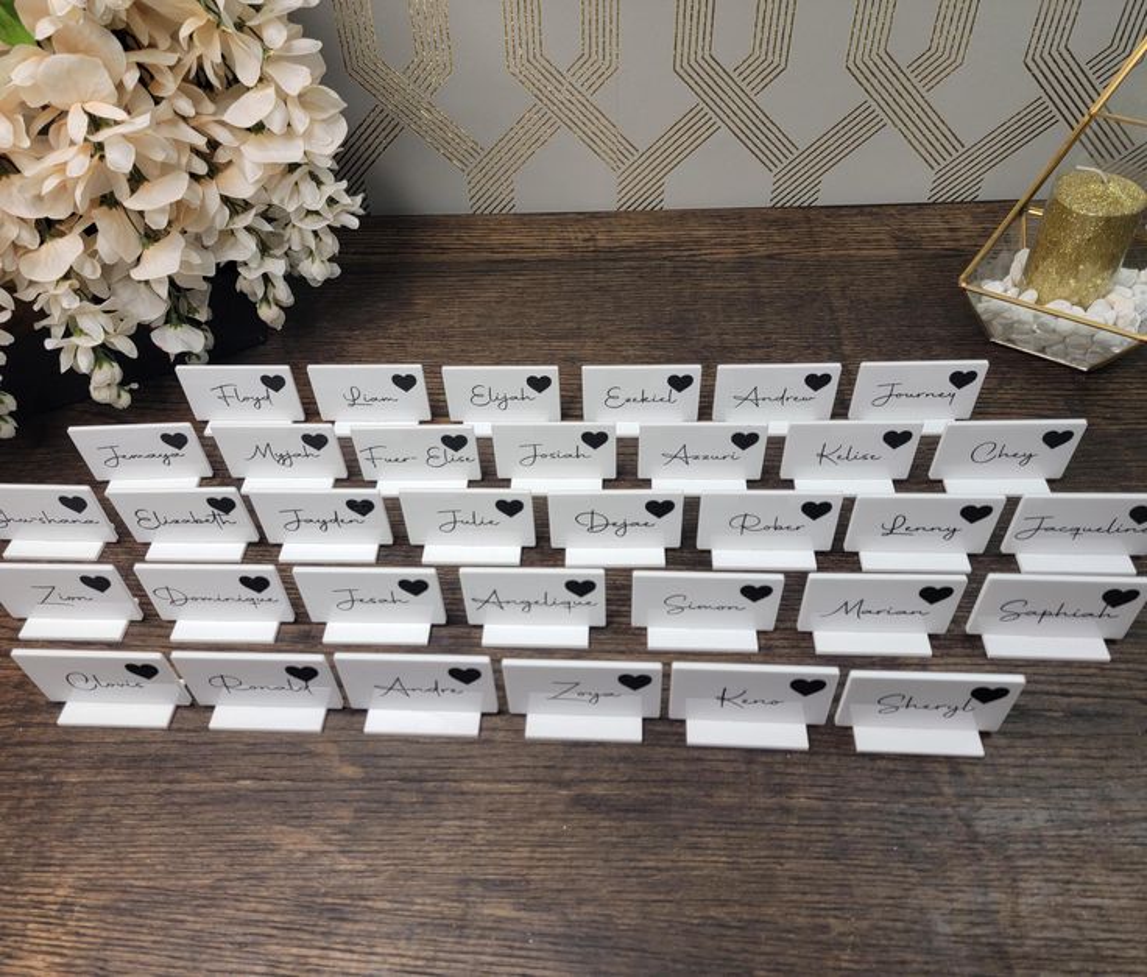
What's the z-distance of the white place card seen at 926,709 from the camera?
From the lens, the white place card seen at 926,709 is about 65.2 cm away.
From this vantage point, how far off is the white card stand base seen at 873,644?
The depth of the white card stand base seen at 873,644 is 68.7 cm.
Can you estimate how long the white place card seen at 926,709 is?
The estimate for the length of the white place card seen at 926,709 is 7.6 cm.
Need the white card stand base seen at 873,644's length.
The longest measurement of the white card stand base seen at 873,644 is around 5.3 cm.
